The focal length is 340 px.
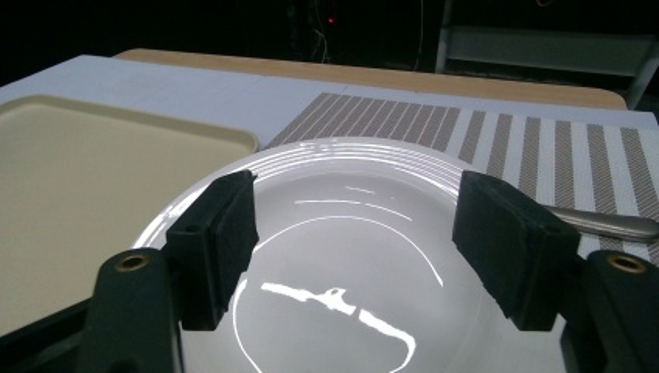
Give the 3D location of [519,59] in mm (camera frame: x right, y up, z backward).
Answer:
(806, 534, -1416)

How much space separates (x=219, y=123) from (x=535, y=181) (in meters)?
0.290

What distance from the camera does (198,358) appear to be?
5.77 inches

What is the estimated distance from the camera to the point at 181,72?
0.482 metres

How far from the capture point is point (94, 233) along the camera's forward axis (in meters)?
0.237

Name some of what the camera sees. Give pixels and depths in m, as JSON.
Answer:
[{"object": "white plate", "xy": [342, 257], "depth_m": 0.202}]

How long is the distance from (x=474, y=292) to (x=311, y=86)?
0.998 feet

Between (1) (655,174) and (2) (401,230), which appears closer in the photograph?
(2) (401,230)

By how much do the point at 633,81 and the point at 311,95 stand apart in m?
1.448

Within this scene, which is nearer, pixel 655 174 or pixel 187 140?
pixel 655 174

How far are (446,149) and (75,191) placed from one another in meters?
0.309

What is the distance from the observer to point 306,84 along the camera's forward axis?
1.322ft

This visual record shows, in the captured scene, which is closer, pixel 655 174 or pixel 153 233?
pixel 153 233

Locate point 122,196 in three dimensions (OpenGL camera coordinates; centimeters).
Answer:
(-16.5, -0.8, -26.7)

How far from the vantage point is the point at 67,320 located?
62 mm

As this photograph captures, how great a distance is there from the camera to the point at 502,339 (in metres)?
0.143

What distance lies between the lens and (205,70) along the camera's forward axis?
47.9 centimetres

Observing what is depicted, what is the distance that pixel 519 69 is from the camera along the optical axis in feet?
4.739
